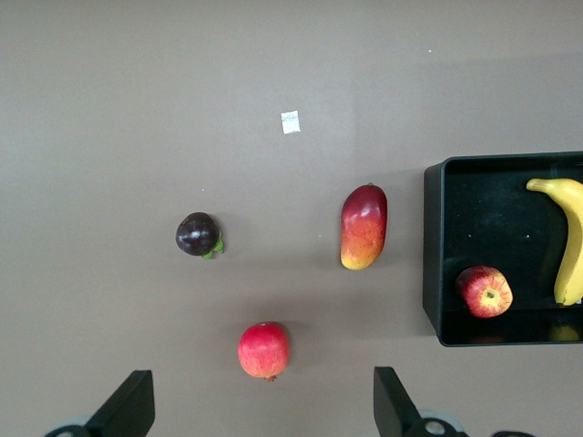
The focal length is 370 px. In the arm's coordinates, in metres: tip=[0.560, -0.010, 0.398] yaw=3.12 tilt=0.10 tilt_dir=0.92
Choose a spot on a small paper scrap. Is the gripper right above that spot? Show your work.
Small paper scrap: at (290, 122)
Spot straight below the gripper: (298, 231)
Gap right in the image ≈ -0.008 m
Gap up in the image ≈ 0.158 m
Image right, in the arm's axes = (cos(yaw), sin(yaw)) = (cos(3.12), sin(3.12)) = (-1.000, 0.022)
Image up, in the arm's axes = (-sin(yaw), cos(yaw)) = (-0.022, -1.000)
Move = gap right × image right + gap up × image up = -0.008 × (-1.000, 0.022) + 0.158 × (-0.022, -1.000) = (0.005, -0.158) m
Target = tip + move = (0.560, -0.010) + (0.005, -0.158) = (0.565, -0.168) m
Length of the move = √(0.005² + (-0.158)²) = 0.158 m
Lined up (within 0.02 m)? 0.158 ≥ 0.02, so no
